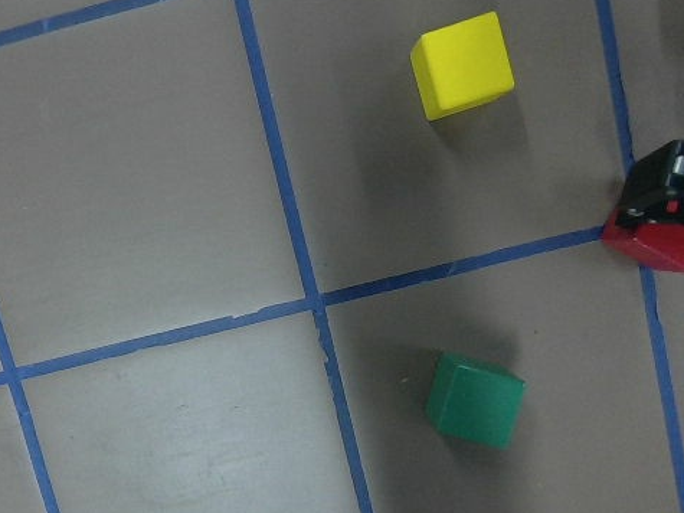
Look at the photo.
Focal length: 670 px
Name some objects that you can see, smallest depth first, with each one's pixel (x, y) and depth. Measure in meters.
yellow cube: [464, 65]; 0.422 m
green cube: [471, 399]; 0.459 m

